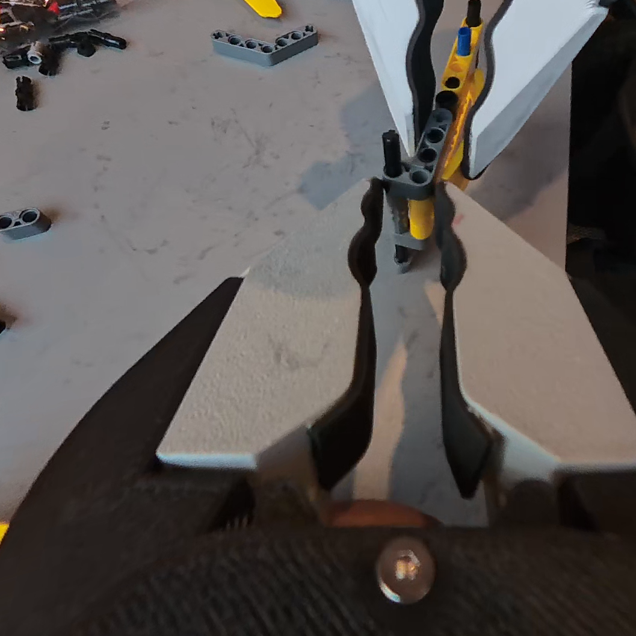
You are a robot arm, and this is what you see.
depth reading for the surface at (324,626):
0.053 metres
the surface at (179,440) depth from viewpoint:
0.075 metres
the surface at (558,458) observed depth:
0.063 metres
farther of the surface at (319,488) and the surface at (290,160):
The surface at (290,160)
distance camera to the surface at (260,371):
0.081 metres
